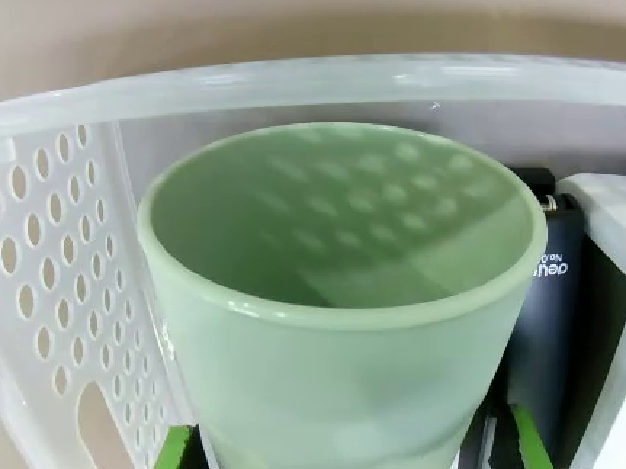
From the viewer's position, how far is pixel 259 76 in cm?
7.8

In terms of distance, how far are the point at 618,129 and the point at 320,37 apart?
0.107m

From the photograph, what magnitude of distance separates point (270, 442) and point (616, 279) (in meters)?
0.098

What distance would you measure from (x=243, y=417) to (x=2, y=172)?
7.3 cm

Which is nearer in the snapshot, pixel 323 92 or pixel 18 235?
pixel 323 92

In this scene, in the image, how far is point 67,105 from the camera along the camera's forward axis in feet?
0.252

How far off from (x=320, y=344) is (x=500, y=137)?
0.112 metres

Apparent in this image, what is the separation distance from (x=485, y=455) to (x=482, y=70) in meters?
0.126

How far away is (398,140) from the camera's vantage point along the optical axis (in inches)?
4.80

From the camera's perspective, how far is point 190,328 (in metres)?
0.091

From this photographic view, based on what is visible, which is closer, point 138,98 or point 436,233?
point 138,98

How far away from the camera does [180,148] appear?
0.516 ft

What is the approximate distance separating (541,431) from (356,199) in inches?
3.85

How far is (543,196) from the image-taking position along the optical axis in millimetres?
145

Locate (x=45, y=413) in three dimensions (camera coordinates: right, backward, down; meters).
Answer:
(-0.066, -0.113, 0.043)

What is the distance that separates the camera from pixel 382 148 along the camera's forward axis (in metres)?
0.124

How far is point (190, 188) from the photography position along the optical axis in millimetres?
113

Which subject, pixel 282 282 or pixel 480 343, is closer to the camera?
pixel 480 343

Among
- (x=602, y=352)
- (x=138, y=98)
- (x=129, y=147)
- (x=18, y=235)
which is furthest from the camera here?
(x=129, y=147)

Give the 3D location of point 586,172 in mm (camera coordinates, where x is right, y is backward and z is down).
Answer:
(96, -168, -24)

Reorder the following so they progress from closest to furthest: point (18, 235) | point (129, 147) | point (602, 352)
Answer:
point (18, 235) < point (602, 352) < point (129, 147)

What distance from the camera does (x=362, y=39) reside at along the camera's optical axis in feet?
0.484

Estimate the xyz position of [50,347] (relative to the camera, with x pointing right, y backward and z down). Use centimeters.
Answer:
(-6.6, -11.7, 2.7)
